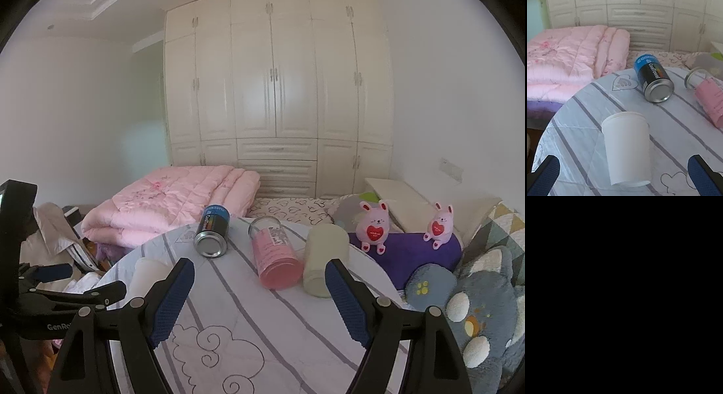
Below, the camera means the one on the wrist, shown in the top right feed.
The blue-black can at (654, 81) is approximately 6.0 cm in width.
Between the blue-black can at (654, 81) and the white paper cup at (627, 147), the object deeper in the scene is the blue-black can.
